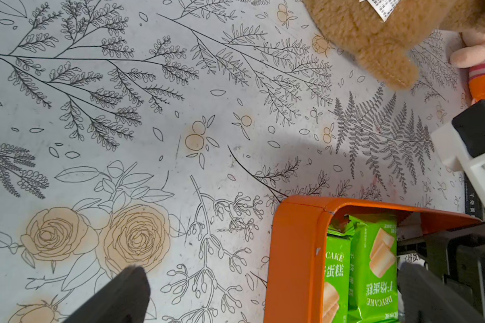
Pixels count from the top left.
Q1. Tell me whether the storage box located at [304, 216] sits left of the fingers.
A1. no

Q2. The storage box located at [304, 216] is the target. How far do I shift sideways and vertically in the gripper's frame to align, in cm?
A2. The gripper should go 2.5 centimetres to the right and 4.5 centimetres down.

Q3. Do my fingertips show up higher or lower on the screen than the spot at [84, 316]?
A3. In the shot, the fingertips appear higher than the spot at [84, 316].

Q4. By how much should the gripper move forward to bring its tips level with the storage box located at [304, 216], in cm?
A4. About 7.2 centimetres along the axis.

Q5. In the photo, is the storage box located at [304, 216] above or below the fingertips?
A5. In the photo, the storage box located at [304, 216] is above the fingertips.

